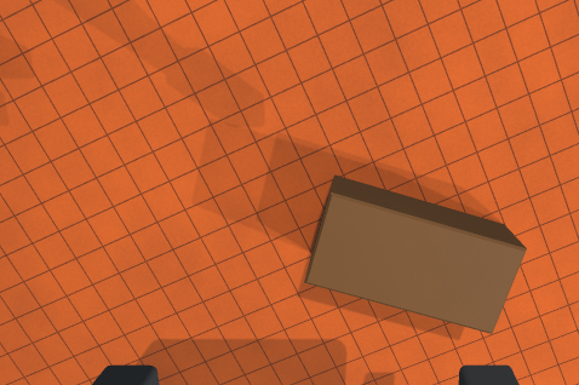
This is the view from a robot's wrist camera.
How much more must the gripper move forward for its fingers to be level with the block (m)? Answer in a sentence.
Counting only the direction the gripper points, the block is ahead of the jaw tips by 0.060 metres.
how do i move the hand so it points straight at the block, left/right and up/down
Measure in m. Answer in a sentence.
To center the block on the tool axis, the gripper moves 0.028 metres to the right and 0.005 metres up.
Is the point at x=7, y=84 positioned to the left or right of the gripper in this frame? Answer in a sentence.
With respect to the fingers, the point at x=7, y=84 is located on the left.
